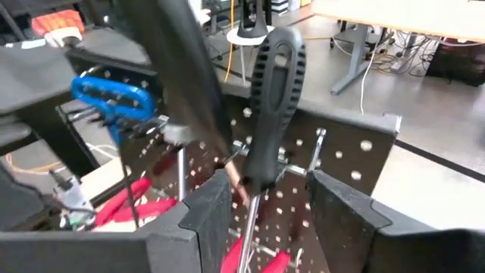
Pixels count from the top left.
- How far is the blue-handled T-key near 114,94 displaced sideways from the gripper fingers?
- Lining my fingers up with the blue-handled T-key near 114,94 takes a sideways move of 0.124 m left.
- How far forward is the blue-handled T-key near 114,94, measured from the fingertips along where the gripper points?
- The axial distance from the jaws to the blue-handled T-key near 114,94 is 0.111 m.
